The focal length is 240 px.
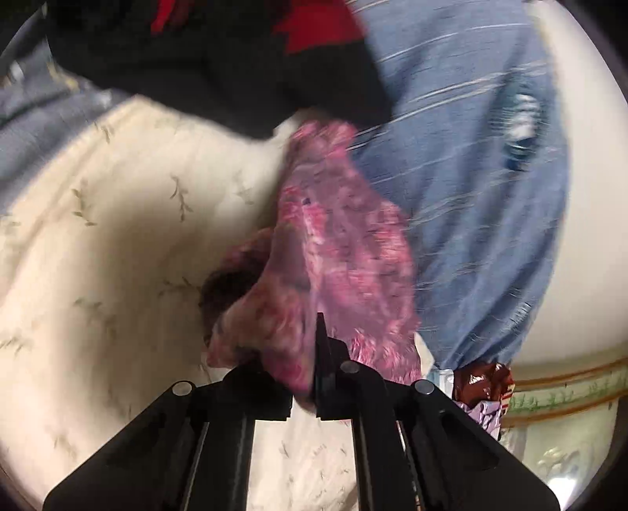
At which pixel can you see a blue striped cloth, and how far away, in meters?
(471, 189), 0.261 meters

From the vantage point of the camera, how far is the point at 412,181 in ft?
0.895

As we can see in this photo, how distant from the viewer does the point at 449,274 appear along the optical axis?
36.5 centimetres

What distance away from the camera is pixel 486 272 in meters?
0.351

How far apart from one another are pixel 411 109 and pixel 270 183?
0.176 meters

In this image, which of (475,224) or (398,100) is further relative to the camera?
(475,224)

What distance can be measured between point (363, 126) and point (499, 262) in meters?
0.335

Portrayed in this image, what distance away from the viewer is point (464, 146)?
0.738ft

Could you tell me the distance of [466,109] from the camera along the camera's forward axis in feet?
0.632

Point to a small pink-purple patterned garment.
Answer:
(338,252)

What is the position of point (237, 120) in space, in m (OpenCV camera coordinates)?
(-0.063, -0.126, 0.184)

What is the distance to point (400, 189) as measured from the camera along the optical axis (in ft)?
0.933

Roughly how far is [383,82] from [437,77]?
6.4 cm

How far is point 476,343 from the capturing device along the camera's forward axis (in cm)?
49.7

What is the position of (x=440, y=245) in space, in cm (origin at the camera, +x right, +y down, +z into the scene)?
(20.3, -2.5, 33.1)

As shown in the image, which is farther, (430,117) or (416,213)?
(416,213)

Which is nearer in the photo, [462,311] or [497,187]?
[497,187]

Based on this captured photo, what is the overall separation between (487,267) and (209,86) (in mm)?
475

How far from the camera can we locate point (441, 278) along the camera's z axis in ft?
1.229
